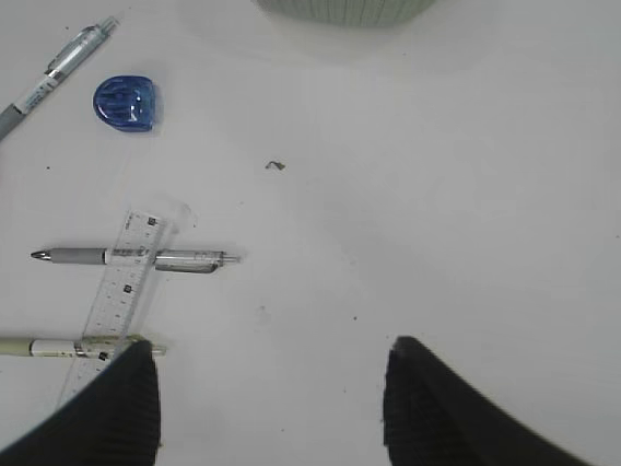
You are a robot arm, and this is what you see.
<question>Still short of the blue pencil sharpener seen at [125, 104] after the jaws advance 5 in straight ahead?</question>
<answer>yes</answer>
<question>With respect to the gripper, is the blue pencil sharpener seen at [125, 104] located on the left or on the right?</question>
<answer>left</answer>
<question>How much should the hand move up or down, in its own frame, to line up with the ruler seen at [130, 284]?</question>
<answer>down by 11.0 cm</answer>
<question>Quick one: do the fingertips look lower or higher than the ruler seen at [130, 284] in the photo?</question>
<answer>lower</answer>
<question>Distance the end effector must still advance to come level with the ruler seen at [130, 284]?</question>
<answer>23.3 cm</answer>
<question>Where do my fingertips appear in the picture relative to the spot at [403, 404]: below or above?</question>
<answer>above</answer>
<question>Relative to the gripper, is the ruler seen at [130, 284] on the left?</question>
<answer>yes</answer>
